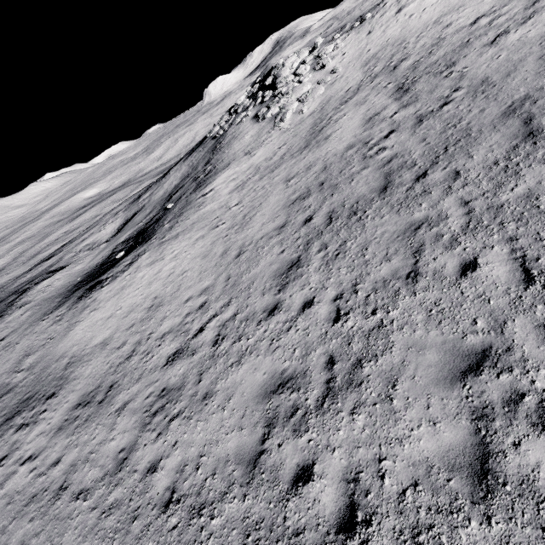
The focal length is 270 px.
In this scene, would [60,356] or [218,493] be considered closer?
[218,493]

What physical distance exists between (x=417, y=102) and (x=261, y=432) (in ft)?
47.4

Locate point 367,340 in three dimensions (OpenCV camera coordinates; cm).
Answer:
(228, 162, 654)

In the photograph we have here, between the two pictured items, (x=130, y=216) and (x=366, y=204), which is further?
(x=130, y=216)

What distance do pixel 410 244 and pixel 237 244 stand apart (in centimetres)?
730

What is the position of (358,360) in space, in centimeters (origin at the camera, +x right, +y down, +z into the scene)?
(198, 204, 631)

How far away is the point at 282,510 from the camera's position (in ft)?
16.7

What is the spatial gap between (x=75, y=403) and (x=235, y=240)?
8.88m

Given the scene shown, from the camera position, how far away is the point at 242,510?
5383 millimetres

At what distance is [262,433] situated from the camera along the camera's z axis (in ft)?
20.4

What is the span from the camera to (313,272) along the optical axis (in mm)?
8859

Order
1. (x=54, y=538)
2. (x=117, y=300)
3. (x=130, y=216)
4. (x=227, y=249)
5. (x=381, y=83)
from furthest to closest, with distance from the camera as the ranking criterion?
(x=130, y=216) → (x=381, y=83) → (x=117, y=300) → (x=227, y=249) → (x=54, y=538)

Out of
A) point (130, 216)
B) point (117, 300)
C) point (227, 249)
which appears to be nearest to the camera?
point (227, 249)

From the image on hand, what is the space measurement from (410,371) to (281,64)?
28.3 meters

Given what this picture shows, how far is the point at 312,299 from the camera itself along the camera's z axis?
8180 mm

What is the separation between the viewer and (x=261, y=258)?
35.5 feet

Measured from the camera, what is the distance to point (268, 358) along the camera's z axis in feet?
24.8

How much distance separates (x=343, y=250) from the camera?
8.82m

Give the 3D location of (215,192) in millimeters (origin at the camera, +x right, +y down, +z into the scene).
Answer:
(-3790, -5306, 17969)

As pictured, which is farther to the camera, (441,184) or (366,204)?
(366,204)

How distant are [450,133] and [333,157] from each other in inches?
190

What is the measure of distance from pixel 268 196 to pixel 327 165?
3.20 metres

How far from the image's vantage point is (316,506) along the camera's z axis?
4.89 meters
